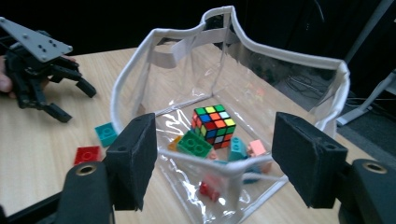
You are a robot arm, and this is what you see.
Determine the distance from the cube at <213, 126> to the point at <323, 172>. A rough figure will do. 10 in.
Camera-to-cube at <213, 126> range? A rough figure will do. 13 in.
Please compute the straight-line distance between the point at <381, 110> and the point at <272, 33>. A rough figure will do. 45 in.
